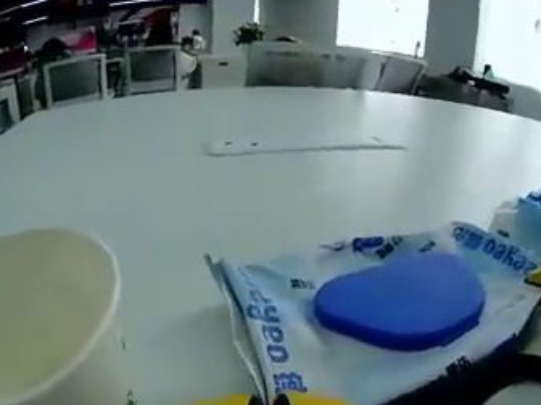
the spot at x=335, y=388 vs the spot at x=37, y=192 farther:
the spot at x=37, y=192
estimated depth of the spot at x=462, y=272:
19.2 centimeters
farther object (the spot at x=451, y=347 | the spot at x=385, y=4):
the spot at x=385, y=4
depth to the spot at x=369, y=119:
67.1 centimeters
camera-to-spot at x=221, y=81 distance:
315.5 centimeters
